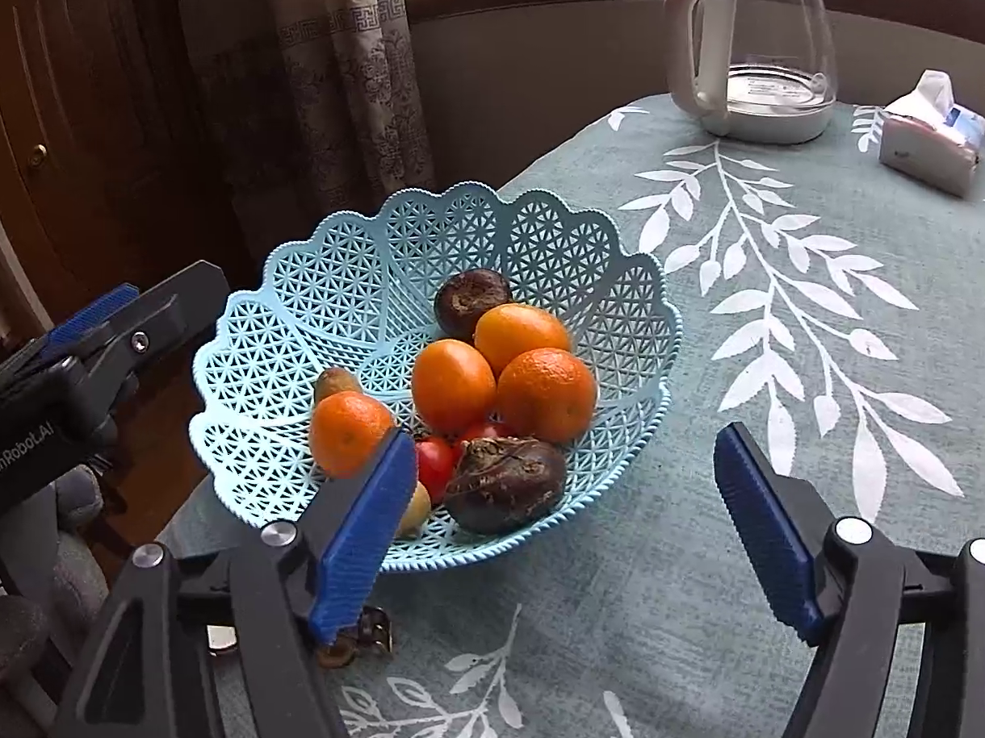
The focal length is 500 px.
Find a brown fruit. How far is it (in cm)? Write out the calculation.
Location: (473, 291)
Edges: (440, 328), (496, 271)
Apparent span = sqrt((496 - 440)**2 + (328 - 271)**2) = 80 px
Real span ~ 4.2 cm
Depth = focal length * real span / apparent span = 500 * 4.2 / 80 = 26.2 cm
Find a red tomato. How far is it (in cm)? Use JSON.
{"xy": [438, 459], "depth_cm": 18.2}
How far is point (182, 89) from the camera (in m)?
1.056
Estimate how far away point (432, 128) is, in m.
1.038
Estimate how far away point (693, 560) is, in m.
0.162
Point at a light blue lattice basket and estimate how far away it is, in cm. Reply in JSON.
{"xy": [348, 298], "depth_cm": 26.6}
